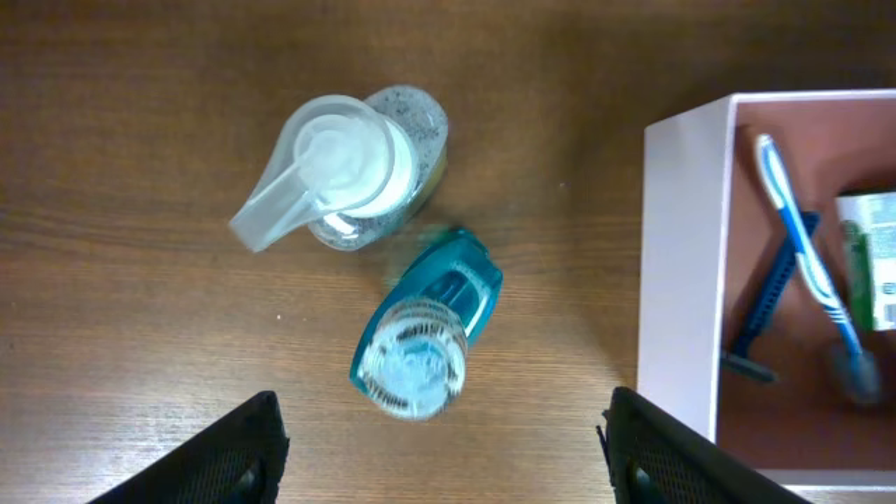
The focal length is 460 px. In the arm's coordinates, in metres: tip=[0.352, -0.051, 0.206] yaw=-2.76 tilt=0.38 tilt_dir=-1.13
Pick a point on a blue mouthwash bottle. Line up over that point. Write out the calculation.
Blue mouthwash bottle: at (427, 322)
Going straight down, the gripper lands at: (449, 355)
Offset right in the picture ≈ -0.006 m
Offset up in the picture ≈ 0.009 m
Picture right, in the arm's axes = (cos(yaw), sin(yaw)) = (cos(-2.76), sin(-2.76)) = (-0.928, -0.372)
Picture up, in the arm's axes = (-sin(yaw), cos(yaw)) = (0.372, -0.928)
Move = offset right × picture right + offset up × picture up = -0.006 × (-0.928, -0.372) + 0.009 × (0.372, -0.928) = (0.009, -0.006) m
Target = tip + move = (0.352, -0.051) + (0.009, -0.006) = (0.361, -0.057) m
Distance to move = √(0.009² + (-0.006)²) = 0.011 m
Lined up before the move (within 0.02 m)? 0.011 < 0.02, so yes
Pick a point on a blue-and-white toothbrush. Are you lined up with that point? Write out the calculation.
Blue-and-white toothbrush: at (854, 363)
Going straight down, the gripper lands at: (449, 355)
Offset right in the picture ≈ 0.257 m
Offset up in the picture ≈ -0.050 m
Picture right, in the arm's axes = (cos(yaw), sin(yaw)) = (cos(-2.76), sin(-2.76)) = (-0.928, -0.372)
Picture up, in the arm's axes = (-sin(yaw), cos(yaw)) = (0.372, -0.928)
Move = offset right × picture right + offset up × picture up = 0.257 × (-0.928, -0.372) + (-0.050) × (0.372, -0.928) = (-0.257, -0.049) m
Target = tip + move = (0.352, -0.051) + (-0.257, -0.049) = (0.095, -0.100) m
Distance to move = √((-0.257)² + (-0.049)²) = 0.262 m
Lined up (within 0.02 m)? 0.262 ≥ 0.02, so no
